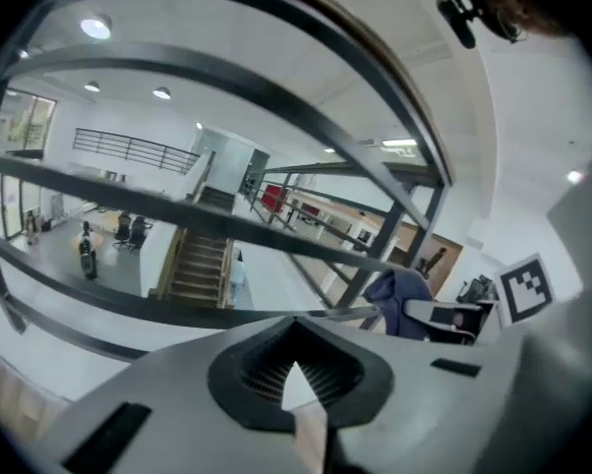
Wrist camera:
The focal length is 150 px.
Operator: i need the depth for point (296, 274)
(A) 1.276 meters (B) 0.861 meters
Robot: (A)
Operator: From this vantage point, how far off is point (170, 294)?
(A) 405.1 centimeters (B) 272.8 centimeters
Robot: (B)
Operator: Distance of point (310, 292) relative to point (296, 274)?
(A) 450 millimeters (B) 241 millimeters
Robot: (B)
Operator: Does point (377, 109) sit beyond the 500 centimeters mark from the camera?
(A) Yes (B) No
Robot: (B)
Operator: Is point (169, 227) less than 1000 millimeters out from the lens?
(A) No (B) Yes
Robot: (A)
